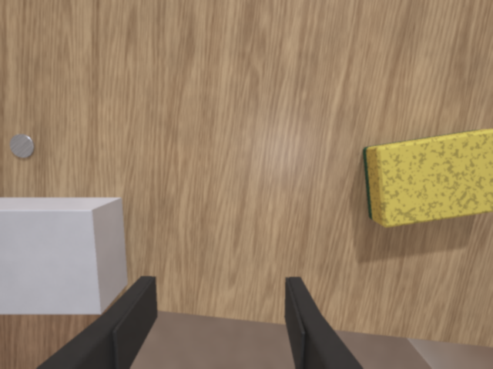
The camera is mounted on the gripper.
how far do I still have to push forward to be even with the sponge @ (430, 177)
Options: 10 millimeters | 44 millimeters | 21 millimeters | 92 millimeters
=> 92 millimeters
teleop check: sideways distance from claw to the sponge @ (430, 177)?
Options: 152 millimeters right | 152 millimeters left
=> 152 millimeters right
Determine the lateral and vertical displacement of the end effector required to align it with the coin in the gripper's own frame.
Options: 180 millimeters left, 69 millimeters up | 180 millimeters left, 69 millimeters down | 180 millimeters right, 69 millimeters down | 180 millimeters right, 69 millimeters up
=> 180 millimeters left, 69 millimeters up
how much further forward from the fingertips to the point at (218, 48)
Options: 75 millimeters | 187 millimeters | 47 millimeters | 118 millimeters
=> 118 millimeters
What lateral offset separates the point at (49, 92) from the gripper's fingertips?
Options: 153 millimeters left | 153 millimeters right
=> 153 millimeters left
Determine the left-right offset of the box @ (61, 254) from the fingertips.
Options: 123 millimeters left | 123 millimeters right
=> 123 millimeters left
